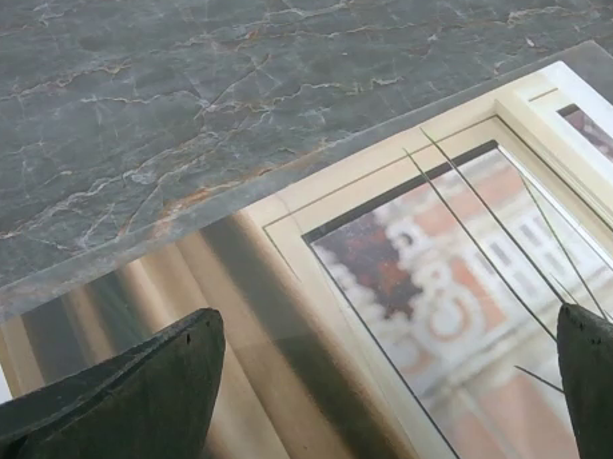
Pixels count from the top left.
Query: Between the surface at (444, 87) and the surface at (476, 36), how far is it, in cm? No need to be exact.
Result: 4cm.
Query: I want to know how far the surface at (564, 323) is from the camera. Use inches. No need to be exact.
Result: 5in.
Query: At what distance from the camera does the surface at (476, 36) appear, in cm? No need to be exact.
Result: 30cm.
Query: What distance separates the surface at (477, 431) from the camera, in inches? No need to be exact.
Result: 7in.
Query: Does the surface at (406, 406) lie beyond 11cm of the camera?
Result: Yes.
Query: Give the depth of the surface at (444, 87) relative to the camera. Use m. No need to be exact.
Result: 0.28m.
